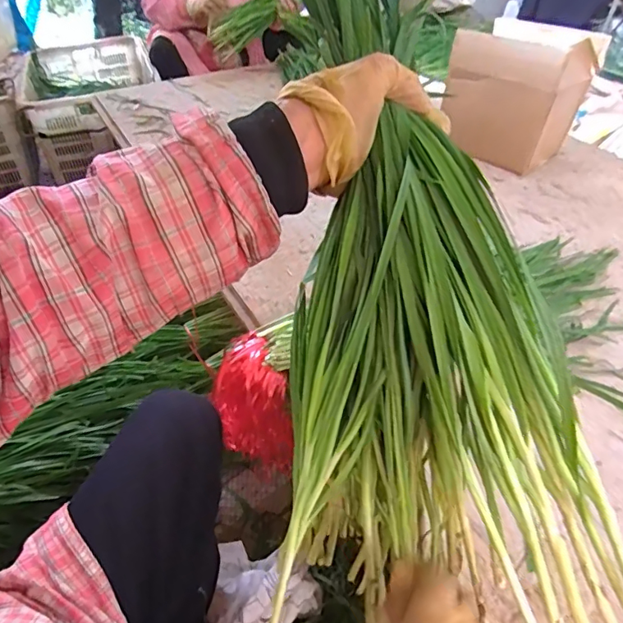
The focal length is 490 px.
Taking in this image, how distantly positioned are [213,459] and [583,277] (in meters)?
0.628

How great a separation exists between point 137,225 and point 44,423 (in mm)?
566

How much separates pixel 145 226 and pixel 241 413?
44.0cm

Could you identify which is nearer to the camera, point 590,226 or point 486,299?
point 486,299

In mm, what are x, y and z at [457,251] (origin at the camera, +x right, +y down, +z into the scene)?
(85, -36, 322)

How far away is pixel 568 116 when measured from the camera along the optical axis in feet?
3.528

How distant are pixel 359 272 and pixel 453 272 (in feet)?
0.187

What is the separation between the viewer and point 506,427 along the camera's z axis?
12.13 inches

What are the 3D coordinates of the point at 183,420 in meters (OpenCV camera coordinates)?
(-0.145, 0.121, 0.513)

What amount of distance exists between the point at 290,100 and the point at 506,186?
842mm

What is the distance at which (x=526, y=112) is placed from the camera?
99.7 cm

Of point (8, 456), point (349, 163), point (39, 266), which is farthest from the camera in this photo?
point (8, 456)

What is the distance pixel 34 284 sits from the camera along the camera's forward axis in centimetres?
24.2

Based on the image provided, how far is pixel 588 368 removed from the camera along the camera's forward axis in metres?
0.672

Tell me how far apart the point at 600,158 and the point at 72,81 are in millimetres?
1927

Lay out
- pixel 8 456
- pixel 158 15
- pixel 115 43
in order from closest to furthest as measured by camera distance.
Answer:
1. pixel 8 456
2. pixel 158 15
3. pixel 115 43

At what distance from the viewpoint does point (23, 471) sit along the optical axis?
2.077 feet

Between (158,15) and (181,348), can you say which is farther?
(158,15)

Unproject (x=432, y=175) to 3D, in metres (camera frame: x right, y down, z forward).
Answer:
(0.071, -0.085, 0.328)

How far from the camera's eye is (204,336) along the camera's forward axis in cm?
97.5

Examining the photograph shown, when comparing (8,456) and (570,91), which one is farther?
(570,91)

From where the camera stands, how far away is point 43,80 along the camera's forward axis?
6.288ft

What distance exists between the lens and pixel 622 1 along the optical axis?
2.293m
